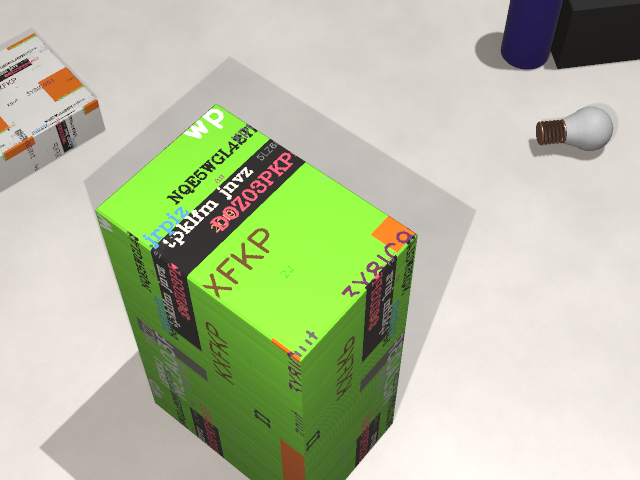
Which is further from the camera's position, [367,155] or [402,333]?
[367,155]

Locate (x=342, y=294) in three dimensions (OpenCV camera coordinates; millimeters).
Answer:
(8, 19, 363)

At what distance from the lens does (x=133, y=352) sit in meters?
0.538

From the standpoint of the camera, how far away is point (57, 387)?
1.731 ft

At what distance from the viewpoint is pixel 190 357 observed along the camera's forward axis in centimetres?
43.0

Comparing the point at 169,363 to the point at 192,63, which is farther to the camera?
the point at 192,63

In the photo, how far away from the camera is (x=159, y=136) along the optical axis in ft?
2.022

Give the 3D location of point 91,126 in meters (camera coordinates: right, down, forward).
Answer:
(-0.131, -0.065, 0.608)

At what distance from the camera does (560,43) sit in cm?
63.2

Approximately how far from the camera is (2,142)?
0.579 m

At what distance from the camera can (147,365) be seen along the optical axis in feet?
1.585

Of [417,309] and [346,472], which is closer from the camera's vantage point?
[346,472]

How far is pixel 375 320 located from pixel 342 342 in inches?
0.91

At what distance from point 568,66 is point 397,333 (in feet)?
0.929

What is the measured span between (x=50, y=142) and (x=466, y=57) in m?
0.255

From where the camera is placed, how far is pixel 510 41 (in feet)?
2.074

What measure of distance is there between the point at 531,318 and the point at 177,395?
0.620ft

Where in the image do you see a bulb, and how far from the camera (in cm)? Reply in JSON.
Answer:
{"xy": [578, 129], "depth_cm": 59.2}
